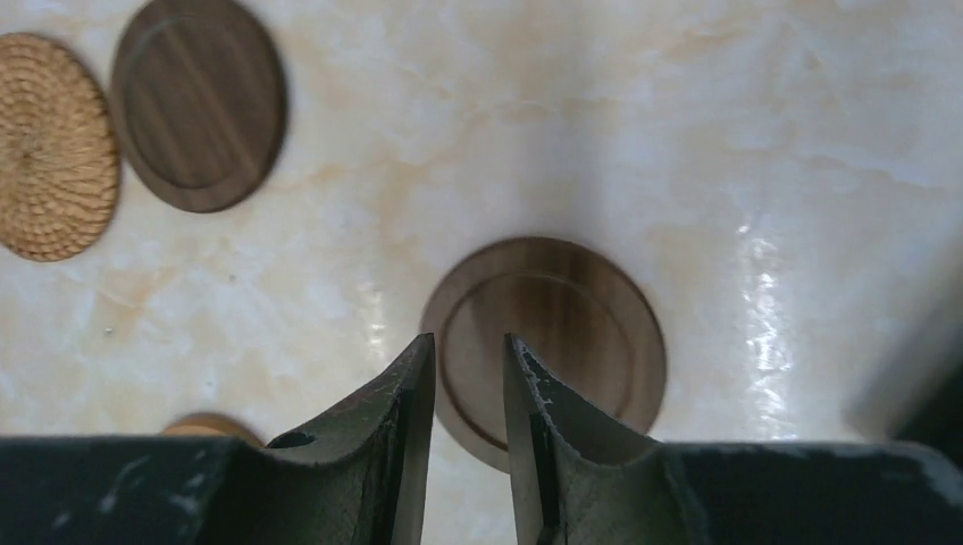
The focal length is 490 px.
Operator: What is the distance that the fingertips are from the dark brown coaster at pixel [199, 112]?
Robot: My estimate: 15.3 centimeters.
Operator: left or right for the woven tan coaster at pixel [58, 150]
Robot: I'd say left.
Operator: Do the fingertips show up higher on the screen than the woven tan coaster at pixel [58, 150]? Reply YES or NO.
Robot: NO.
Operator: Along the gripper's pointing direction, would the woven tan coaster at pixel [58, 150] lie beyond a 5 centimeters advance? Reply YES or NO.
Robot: YES
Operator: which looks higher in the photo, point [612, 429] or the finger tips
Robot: The finger tips are higher in the photo.
